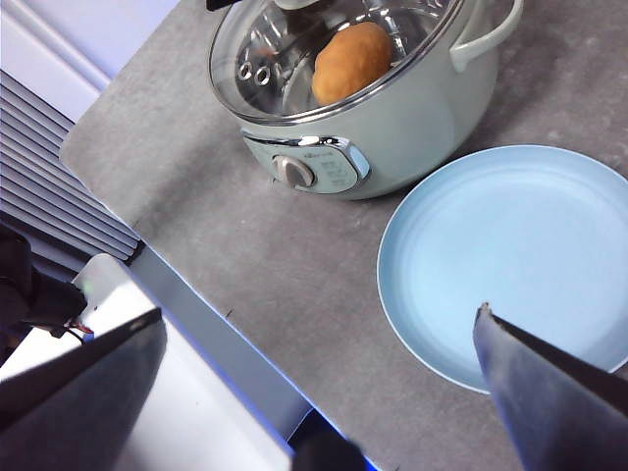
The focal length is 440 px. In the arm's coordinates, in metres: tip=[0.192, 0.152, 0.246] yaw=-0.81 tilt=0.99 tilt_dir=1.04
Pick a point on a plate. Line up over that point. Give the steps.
Plate: at (509, 260)
Spot straight below the gripper: (446, 436)
Error right in the image ≈ 0.070 m
Error up in the image ≈ 0.123 m
Image right, in the arm's axes = (cos(yaw), sin(yaw)) = (cos(-0.81), sin(-0.81)) = (0.689, -0.724)
Image up, in the arm's axes = (-sin(yaw), cos(yaw)) = (0.724, 0.689)
Move = error right × image right + error up × image up = 0.070 × (0.689, -0.724) + 0.123 × (0.724, 0.689) = (0.137, 0.034) m
Goal = tip + move = (0.192, 0.152) + (0.137, 0.034) = (0.329, 0.186) m
Distance to move = √(0.137² + 0.034²) = 0.141 m
Lined up to begin with (within 0.02 m)? 0.141 ≥ 0.02, so no
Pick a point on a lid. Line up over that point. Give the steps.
Lid: at (293, 49)
Spot straight below the gripper: (446, 436)
Error right in the image ≈ -0.089 m
Error up in the image ≈ 0.362 m
Image right, in the arm's axes = (cos(yaw), sin(yaw)) = (cos(-0.81), sin(-0.81)) = (0.689, -0.724)
Image up, in the arm's axes = (-sin(yaw), cos(yaw)) = (0.724, 0.689)
Move = error right × image right + error up × image up = -0.089 × (0.689, -0.724) + 0.362 × (0.724, 0.689) = (0.201, 0.314) m
Goal = tip + move = (0.192, 0.152) + (0.201, 0.314) = (0.393, 0.466) m
Distance to move = √(0.201² + 0.314²) = 0.373 m
Lined up to begin with (within 0.02 m)? 0.373 ≥ 0.02, so no
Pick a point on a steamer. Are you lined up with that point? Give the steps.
Steamer: at (392, 118)
Spot straight below the gripper: (446, 436)
Error right in the image ≈ 0.009 m, after correcting for the viewing angle (in raw pixels, the point is left of the landing spot)
Error up in the image ≈ 0.204 m
Image right, in the arm's axes = (cos(yaw), sin(yaw)) = (cos(-0.81), sin(-0.81)) = (0.689, -0.724)
Image up, in the arm's axes = (-sin(yaw), cos(yaw)) = (0.724, 0.689)
Move = error right × image right + error up × image up = 0.009 × (0.689, -0.724) + 0.204 × (0.724, 0.689) = (0.154, 0.134) m
Goal = tip + move = (0.192, 0.152) + (0.154, 0.134) = (0.346, 0.286) m
Distance to move = √(0.154² + 0.134²) = 0.204 m
Lined up (within 0.02 m)? 0.204 ≥ 0.02, so no
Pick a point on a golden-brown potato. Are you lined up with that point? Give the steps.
Golden-brown potato: at (350, 61)
Spot straight below the gripper: (446, 436)
Error right in the image ≈ -0.022 m
Error up in the image ≈ 0.286 m
Image right, in the arm's axes = (cos(yaw), sin(yaw)) = (cos(-0.81), sin(-0.81)) = (0.689, -0.724)
Image up, in the arm's axes = (-sin(yaw), cos(yaw)) = (0.724, 0.689)
Move = error right × image right + error up × image up = -0.022 × (0.689, -0.724) + 0.286 × (0.724, 0.689) = (0.192, 0.213) m
Goal = tip + move = (0.192, 0.152) + (0.192, 0.213) = (0.384, 0.365) m
Distance to move = √(0.192² + 0.213²) = 0.287 m
Lined up (within 0.02 m)? 0.287 ≥ 0.02, so no
